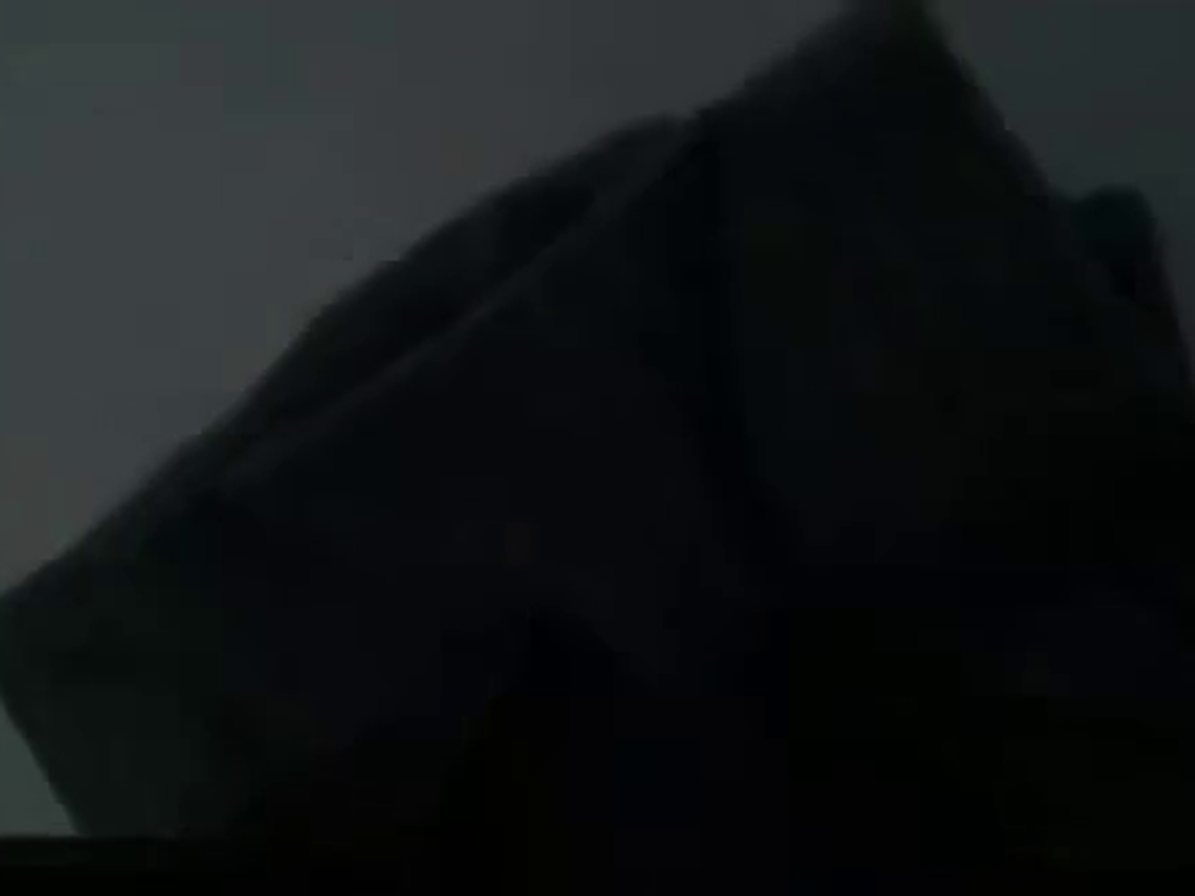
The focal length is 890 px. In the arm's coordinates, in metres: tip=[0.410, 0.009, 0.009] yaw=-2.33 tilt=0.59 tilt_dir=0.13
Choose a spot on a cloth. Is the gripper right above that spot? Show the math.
Cloth: pixel (723, 598)
Going straight down, the gripper lands at: (714, 622)
Gap right in the picture ≈ 0.001 m
Gap up in the picture ≈ 0.004 m
Picture right, in the arm's axes = (cos(yaw), sin(yaw)) = (cos(-2.33), sin(-2.33)) = (-0.688, -0.725)
Picture up, in the arm's axes = (-sin(yaw), cos(yaw)) = (0.725, -0.688)
Move = gap right × picture right + gap up × picture up = 0.001 × (-0.688, -0.725) + 0.004 × (0.725, -0.688) = (0.002, -0.003) m
Goal = tip + move = (0.410, 0.009) + (0.002, -0.003) = (0.412, 0.006) m
Length of the move = √(0.002² + (-0.003)²) = 0.004 m
Lined up (within 0.02 m)? 0.004 < 0.02, so yes
